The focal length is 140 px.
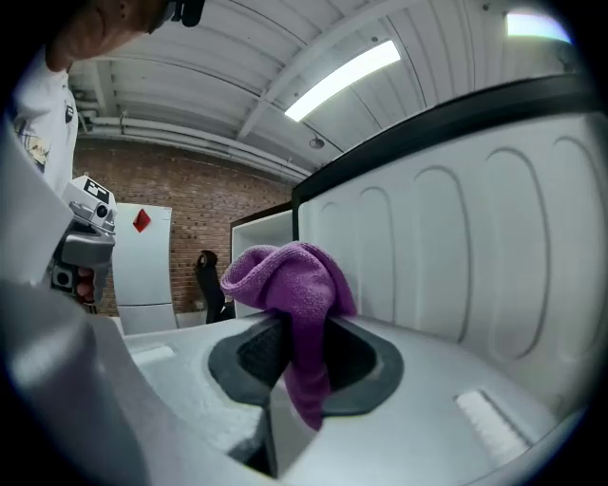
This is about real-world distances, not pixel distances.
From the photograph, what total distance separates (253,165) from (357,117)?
5.436 ft

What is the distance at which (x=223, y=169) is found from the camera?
175.8 centimetres

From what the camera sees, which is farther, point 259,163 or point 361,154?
point 259,163

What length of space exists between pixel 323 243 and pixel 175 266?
6.349 ft

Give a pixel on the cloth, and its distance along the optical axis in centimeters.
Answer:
(291, 284), 8.8 centimeters

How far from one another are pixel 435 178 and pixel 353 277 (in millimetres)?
119

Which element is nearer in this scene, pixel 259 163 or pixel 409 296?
pixel 409 296

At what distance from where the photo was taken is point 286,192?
2543 mm

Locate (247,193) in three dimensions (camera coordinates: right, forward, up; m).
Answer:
(-0.907, 2.013, 0.692)

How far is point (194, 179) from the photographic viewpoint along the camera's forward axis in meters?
1.482

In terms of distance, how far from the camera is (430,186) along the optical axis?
0.287 feet

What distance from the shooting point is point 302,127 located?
172.5cm

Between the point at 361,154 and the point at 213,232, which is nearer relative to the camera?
the point at 361,154

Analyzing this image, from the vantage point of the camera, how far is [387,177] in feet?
0.385

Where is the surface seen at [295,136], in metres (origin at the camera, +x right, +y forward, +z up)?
(-0.178, 1.895, 1.557)

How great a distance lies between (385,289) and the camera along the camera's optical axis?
0.118 meters

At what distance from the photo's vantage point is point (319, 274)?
0.094 meters

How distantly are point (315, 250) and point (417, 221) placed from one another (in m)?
0.085
